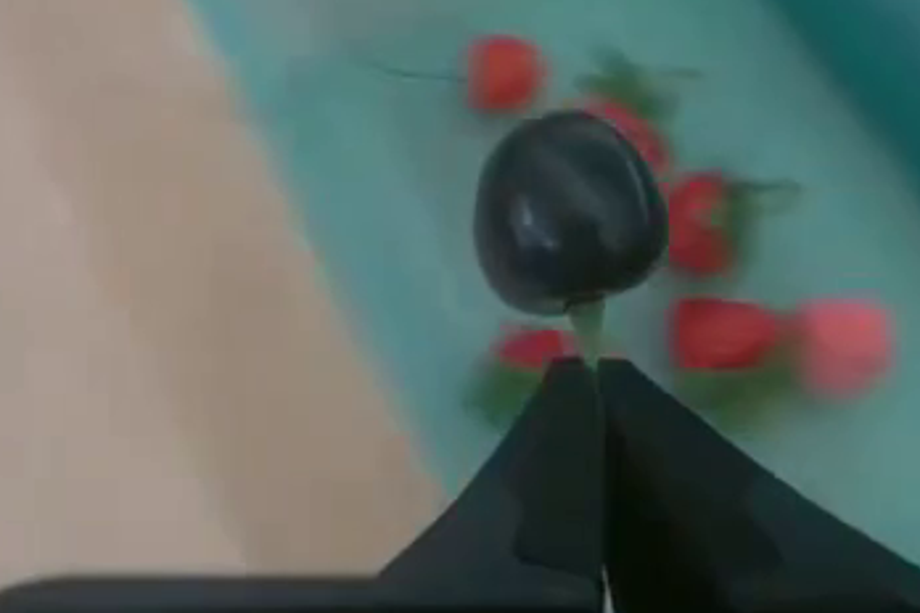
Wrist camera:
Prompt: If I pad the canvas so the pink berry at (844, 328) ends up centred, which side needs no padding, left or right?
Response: left

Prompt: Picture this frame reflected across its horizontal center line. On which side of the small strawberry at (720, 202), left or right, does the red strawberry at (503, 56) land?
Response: left

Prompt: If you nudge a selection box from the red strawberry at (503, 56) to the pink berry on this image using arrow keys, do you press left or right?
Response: right

